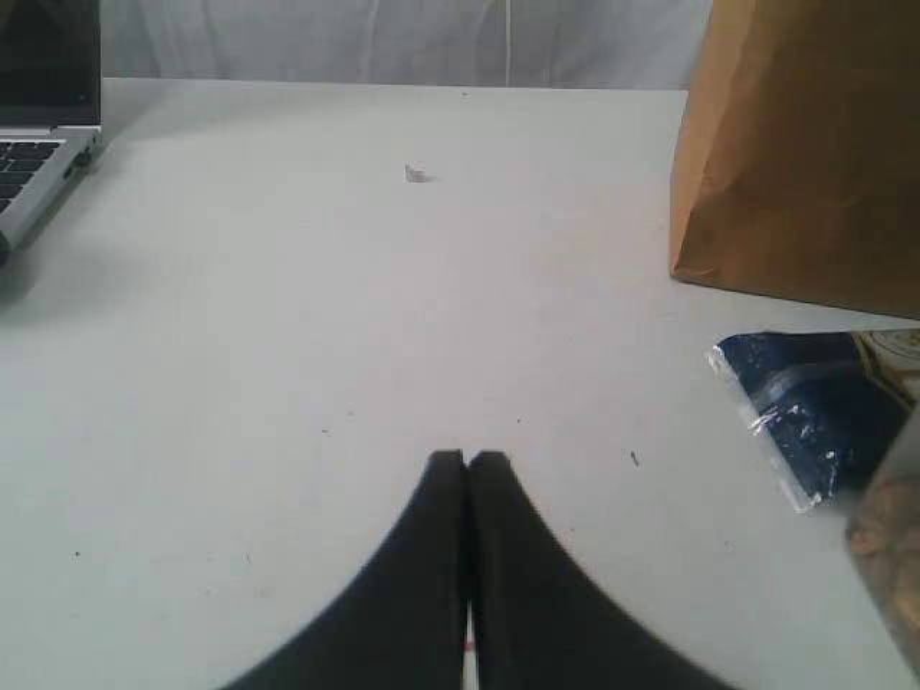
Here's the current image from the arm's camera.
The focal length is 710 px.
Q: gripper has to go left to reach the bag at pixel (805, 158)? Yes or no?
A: no
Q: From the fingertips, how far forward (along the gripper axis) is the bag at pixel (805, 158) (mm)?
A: The bag at pixel (805, 158) is 252 mm ahead.
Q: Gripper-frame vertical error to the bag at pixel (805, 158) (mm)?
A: 20 mm up.
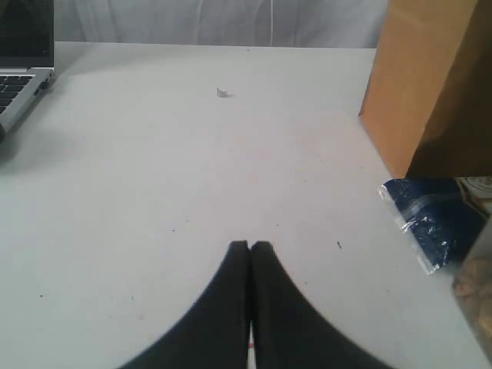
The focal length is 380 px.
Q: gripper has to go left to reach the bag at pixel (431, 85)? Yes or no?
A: no
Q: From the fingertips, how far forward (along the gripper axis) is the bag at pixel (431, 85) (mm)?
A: The bag at pixel (431, 85) is 227 mm ahead.
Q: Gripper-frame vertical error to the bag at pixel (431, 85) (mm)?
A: 23 mm up.
